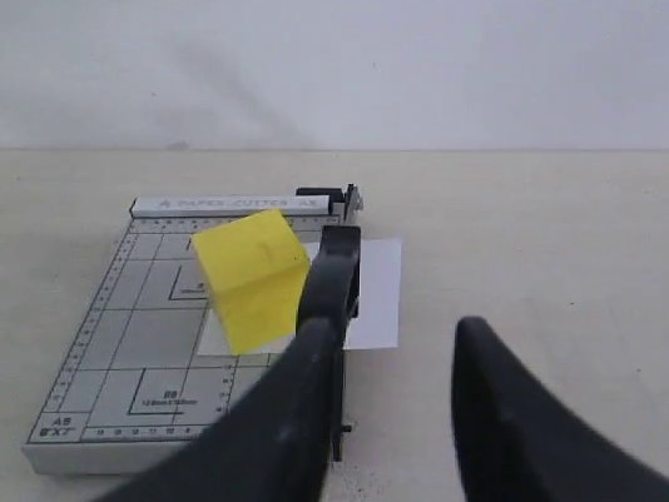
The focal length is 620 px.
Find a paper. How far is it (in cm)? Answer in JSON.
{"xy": [254, 263], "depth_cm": 38.4}
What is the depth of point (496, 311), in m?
0.479
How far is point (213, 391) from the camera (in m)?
0.380
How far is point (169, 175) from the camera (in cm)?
62.3
